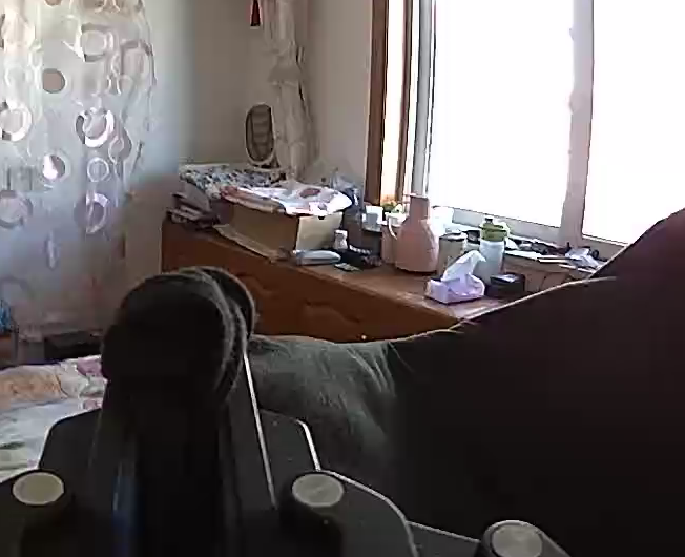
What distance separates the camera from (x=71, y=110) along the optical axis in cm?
209.9

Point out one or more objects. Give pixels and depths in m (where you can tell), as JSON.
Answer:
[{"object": "cluttered wooden dresser", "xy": [333, 290], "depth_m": 1.966}, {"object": "black garment", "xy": [564, 385]}, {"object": "bright window", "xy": [585, 38]}]

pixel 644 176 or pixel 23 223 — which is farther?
pixel 23 223

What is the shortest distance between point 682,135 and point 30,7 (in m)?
2.13

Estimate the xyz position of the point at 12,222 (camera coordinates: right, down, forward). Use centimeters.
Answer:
(-113.9, -18.3, 203.8)

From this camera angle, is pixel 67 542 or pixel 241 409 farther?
pixel 241 409

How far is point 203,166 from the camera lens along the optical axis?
8.041 feet

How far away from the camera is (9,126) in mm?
1951

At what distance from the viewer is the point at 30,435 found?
1.27 m

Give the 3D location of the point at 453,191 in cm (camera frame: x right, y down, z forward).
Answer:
(38.9, -28.9, 221.6)

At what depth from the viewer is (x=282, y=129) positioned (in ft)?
7.99

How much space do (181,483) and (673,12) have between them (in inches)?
77.54

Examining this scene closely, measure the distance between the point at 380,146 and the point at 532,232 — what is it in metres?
0.63

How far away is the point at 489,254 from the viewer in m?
1.93

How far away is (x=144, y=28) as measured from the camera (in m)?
2.25

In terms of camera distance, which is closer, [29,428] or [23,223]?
[29,428]

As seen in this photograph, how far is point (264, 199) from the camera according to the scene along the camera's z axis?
6.856ft

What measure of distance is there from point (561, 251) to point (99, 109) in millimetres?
1661
